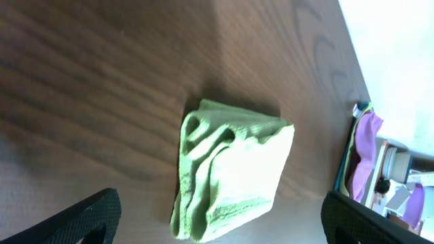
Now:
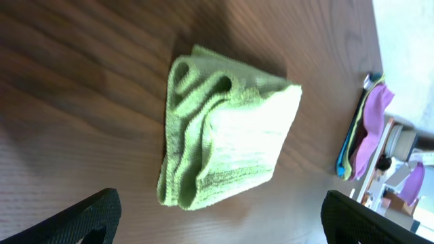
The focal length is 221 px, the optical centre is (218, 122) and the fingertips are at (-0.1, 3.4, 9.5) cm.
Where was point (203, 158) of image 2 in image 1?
[211, 195]
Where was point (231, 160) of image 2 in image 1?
[235, 195]
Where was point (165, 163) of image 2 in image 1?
[178, 200]
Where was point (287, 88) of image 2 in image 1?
[281, 129]
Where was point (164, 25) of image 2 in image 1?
[178, 87]
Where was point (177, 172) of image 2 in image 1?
[189, 208]
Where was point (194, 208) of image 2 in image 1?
[205, 241]
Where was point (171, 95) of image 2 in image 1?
[184, 141]
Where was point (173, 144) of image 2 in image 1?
[185, 183]
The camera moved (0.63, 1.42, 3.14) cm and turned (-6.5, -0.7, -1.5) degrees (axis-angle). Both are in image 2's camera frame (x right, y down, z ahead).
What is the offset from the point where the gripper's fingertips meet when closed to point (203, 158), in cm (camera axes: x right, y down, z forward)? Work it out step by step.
Match in image 1: (211, 195)
Lens distortion: small
With the camera's turn undone = (211, 195) rotated by (6.5, 0.7, 1.5) degrees = (212, 168)
Shift in y = 168 - 158 = 10 px
Pixels from centre = 168 - 122 = 46 px
Depth = (focal length * move down - pixels from centre * move ahead) / shift = (221 * 1.42 - 46 * 3.14) / 10 = (313.82 - 144.44) / 10 = 169.38 / 10 = 16.9 cm
Right of the camera = (x - centre x) * depth / focal length = (203 - 218) * 16.9 / 221 = -1.1 cm
Down from the camera = (y - centre y) * depth / focal length = (158 - 122) * 16.9 / 221 = 2.8 cm
Offset = (right, down, depth) - fingertips = (-1.1, 2.8, 16.9) - (-0.1, 3.4, 9.5) = (-1.0, -0.6, 7.4) cm
Between the fingers? no
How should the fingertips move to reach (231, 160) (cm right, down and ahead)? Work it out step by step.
Match in image 1: (235, 195)
Lens distortion: small
With the camera's turn undone = (235, 195) rotated by (6.5, 0.7, 1.5) degrees = (236, 169)
Shift in y = 169 - 160 = 9 px, too small to triangulate
Estimated depth ~ 19.8 cm
Right of the camera = (x - centre x) * depth / focal length = (231 - 218) * 19.8 / 221 = 1.2 cm
Down from the camera = (y - centre y) * depth / focal length = (160 - 122) * 19.8 / 221 = 3.4 cm
Offset = (right, down, depth) - fingertips = (1.2, 3.4, 19.8) - (-0.1, 3.4, 9.5) = (1.3, 0.0, 10.3) cm
Between the fingers? no
